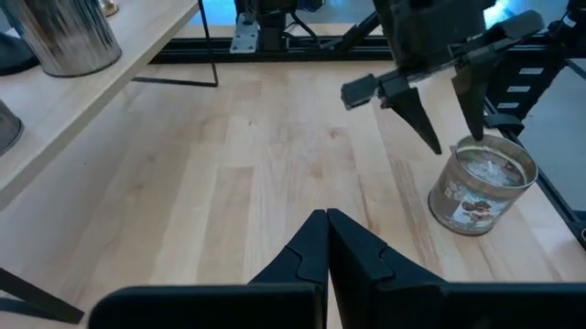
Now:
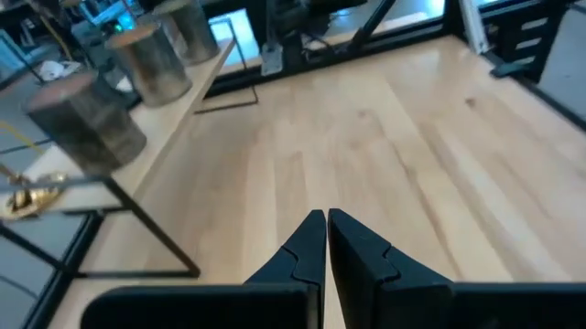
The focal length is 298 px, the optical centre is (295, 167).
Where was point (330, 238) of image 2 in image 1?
on the gripper
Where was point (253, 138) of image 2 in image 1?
[200, 131]
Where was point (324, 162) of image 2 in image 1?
[277, 185]
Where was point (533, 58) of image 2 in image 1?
[516, 104]
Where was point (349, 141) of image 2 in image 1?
[311, 164]
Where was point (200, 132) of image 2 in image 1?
[138, 107]
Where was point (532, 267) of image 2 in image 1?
out of view
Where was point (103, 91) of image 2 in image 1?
out of view
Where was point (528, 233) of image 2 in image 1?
out of view
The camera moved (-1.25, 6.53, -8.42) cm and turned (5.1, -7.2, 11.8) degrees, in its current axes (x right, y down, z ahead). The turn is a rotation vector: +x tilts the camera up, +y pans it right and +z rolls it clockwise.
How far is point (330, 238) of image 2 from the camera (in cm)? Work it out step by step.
Match in image 1: it moves with the camera, so can't triangulate
Depth ≈ 9.3 cm
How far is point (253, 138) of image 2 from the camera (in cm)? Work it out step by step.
Match in image 1: (200, 131)
Lens distortion: small
With the camera's turn undone = (200, 131) rotated by (-5.1, 7.2, -11.8) degrees = (238, 174)
Parallax in y = 174 - 138 = 36 px
Pixels from centre = 174 - 167 = 7 px
Depth = (focal length * move down - pixels from centre * move ahead) / parallax = (298 * 6.53 - 7 * (-8.42)) / 36 = (1945.94 - (-58.94)) / 36 = 2004.88 / 36 = 55.7 cm
